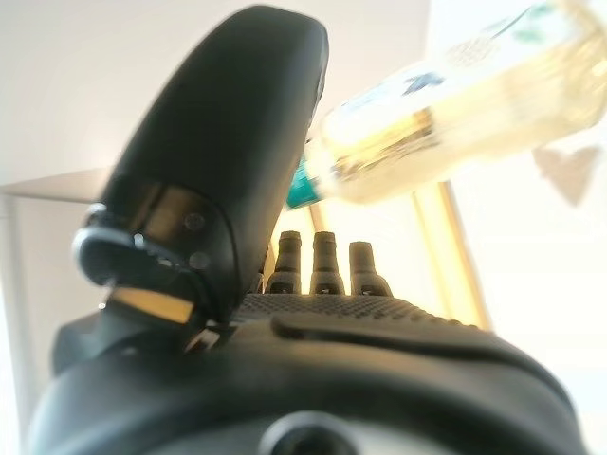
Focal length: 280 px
[request] I'm trying to figure out if the point at 453,138 or the point at 367,191 is closer to the camera. Which? Answer in a sentence.
[reply] In the depth comparison of the point at 453,138 and the point at 367,191, the closer one is the point at 453,138.
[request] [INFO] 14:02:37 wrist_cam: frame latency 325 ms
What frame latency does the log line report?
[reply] The log line reports a frame latency of 325 ms.
[request] Find the depth of the bottle at 454,114. Answer in a sentence.
[reply] From the viewpoint of this photo, the bottle at 454,114 is 14.2 centimeters away.
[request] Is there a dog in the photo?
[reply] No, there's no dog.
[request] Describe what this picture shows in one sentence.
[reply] A black robotic hand or gripper is seen close up from its wrist, with a tilted clear bottle with a teal cap beside its thumb and a bright, washed-out room behind.
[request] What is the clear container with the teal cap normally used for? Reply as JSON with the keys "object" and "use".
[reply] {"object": "bottle", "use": "holding liquid"}
